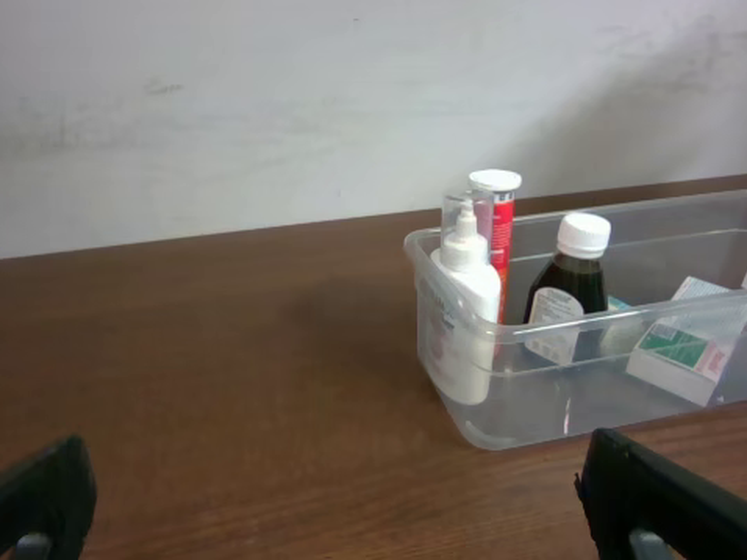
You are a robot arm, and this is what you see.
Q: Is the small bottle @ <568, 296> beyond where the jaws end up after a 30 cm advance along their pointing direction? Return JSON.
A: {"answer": false}
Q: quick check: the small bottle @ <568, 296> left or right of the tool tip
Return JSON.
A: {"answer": "right"}
